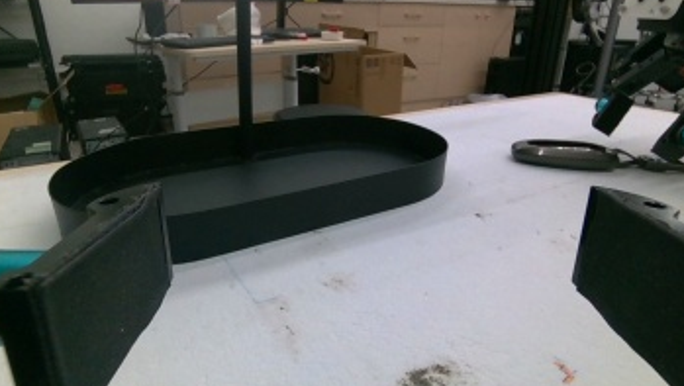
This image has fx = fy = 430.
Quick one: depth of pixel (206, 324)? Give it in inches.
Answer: 7.7 in.
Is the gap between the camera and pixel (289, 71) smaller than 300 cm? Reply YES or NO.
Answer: YES
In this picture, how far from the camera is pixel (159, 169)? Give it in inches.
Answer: About 13.9 in.
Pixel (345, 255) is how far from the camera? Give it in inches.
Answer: Close to 9.9 in.
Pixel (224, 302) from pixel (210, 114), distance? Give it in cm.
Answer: ~183.8 cm
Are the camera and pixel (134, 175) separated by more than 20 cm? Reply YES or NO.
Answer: YES
